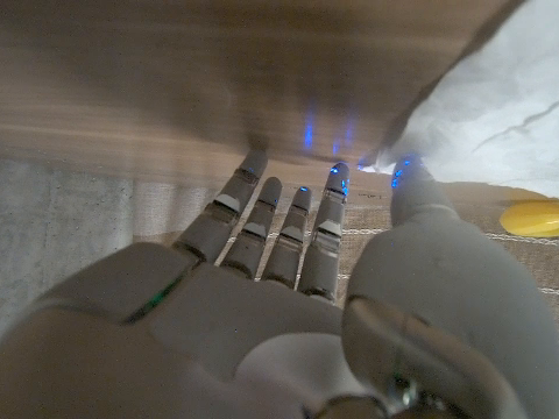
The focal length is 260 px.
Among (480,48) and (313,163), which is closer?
(480,48)

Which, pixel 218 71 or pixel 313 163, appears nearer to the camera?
pixel 218 71

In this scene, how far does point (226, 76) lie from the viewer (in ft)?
0.26

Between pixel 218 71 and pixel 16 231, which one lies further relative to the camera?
pixel 16 231

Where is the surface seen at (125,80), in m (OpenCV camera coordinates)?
(-0.052, -0.041, 0.095)

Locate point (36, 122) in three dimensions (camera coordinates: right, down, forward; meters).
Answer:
(-0.148, -0.049, 0.173)

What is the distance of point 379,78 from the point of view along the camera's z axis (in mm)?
68

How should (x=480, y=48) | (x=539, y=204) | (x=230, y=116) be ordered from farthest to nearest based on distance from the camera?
(x=539, y=204) > (x=230, y=116) > (x=480, y=48)

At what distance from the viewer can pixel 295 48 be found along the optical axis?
6.2cm

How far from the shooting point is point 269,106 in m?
0.10

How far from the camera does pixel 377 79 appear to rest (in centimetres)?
6.9

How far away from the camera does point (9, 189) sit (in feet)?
1.71

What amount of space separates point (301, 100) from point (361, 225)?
1.950ft

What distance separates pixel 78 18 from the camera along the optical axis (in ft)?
0.21

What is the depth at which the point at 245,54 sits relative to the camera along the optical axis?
0.221ft

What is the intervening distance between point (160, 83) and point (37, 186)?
651mm

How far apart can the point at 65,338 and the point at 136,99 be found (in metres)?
0.09

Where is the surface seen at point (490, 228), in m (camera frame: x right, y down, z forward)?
(0.504, 0.043, 0.583)

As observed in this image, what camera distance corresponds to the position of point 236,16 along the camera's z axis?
0.06 metres

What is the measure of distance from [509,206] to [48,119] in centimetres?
43.2

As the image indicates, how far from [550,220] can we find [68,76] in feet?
1.20

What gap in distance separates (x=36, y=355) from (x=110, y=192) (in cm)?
80.7

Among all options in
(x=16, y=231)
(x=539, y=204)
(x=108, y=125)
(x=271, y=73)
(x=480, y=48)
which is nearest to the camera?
(x=480, y=48)
